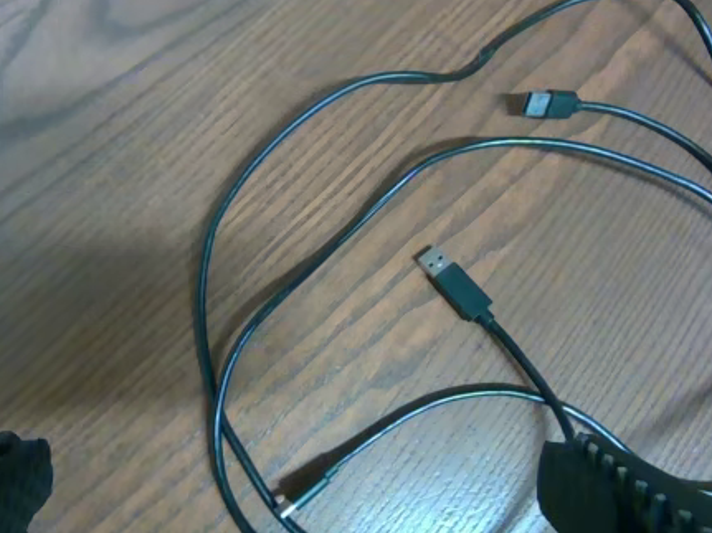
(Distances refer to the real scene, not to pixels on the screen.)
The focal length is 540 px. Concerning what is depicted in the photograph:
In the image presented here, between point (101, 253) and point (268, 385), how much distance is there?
104 mm

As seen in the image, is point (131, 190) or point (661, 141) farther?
point (661, 141)

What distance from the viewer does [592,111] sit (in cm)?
31.5

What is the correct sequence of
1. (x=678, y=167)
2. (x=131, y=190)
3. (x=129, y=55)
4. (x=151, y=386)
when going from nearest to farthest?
1. (x=151, y=386)
2. (x=131, y=190)
3. (x=129, y=55)
4. (x=678, y=167)

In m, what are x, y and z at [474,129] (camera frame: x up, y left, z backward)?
(0.074, -0.063, -0.301)

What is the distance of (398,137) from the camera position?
0.292 m

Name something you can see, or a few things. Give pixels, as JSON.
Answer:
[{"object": "thin black cords", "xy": [456, 287]}]

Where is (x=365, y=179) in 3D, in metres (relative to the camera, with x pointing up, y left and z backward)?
(0.045, -0.004, -0.282)

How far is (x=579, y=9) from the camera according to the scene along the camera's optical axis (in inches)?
13.25

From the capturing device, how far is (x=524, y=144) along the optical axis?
30.0 centimetres

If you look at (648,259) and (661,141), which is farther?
(661,141)

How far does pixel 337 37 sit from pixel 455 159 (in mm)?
97

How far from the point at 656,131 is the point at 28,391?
35.2 centimetres

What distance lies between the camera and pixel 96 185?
259 mm

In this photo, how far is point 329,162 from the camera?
0.282 meters

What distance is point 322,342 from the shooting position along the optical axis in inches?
9.98

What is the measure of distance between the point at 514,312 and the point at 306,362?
10.5 cm

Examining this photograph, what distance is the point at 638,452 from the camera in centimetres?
26.1
